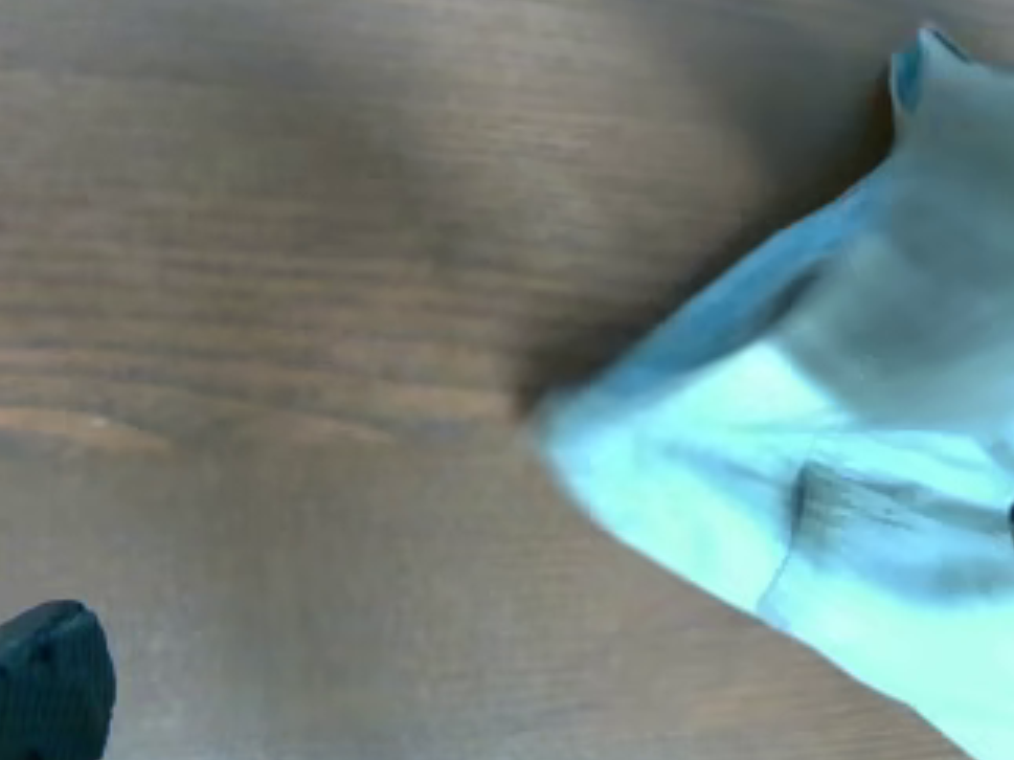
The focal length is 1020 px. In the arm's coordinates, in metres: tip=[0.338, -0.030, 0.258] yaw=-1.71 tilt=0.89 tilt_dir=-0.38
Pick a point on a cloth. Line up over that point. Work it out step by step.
Cloth: pixel (880, 400)
Spot straight below the gripper: (360, 701)
Offset right in the picture ≈ 0.171 m
Offset up in the picture ≈ 0.102 m
Picture right, in the arm's axes = (cos(yaw), sin(yaw)) = (cos(-1.71), sin(-1.71)) = (-0.139, -0.990)
Picture up, in the arm's axes = (-sin(yaw), cos(yaw)) = (0.990, -0.139)
Move = offset right × picture right + offset up × picture up = 0.171 × (-0.139, -0.990) + 0.102 × (0.990, -0.139) = (0.077, -0.183) m
Goal = tip + move = (0.338, -0.030) + (0.077, -0.183) = (0.415, -0.213) m
Length of the move = √(0.077² + (-0.183)²) = 0.199 m
Lined up before moving (within 0.02 m)? 0.199 ≥ 0.02, so no
